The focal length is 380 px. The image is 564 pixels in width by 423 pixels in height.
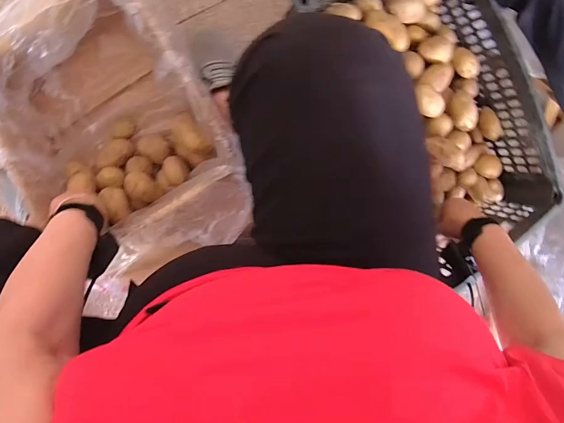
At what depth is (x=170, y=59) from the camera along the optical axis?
0.49 meters

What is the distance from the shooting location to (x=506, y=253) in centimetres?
41.6

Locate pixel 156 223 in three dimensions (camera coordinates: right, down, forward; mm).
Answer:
(-172, 18, 505)

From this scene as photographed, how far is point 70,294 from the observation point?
0.33 m

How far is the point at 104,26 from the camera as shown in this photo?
1.949ft

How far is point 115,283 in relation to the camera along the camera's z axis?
0.53 m

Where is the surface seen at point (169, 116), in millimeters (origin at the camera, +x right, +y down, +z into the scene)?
(-190, -164, 620)

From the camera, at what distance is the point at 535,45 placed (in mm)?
542

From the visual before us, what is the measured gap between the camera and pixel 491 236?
452mm

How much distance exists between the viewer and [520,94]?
54.3 centimetres

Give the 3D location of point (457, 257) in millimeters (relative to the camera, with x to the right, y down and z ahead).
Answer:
(272, 71, 540)

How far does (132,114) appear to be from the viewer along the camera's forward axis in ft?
2.14
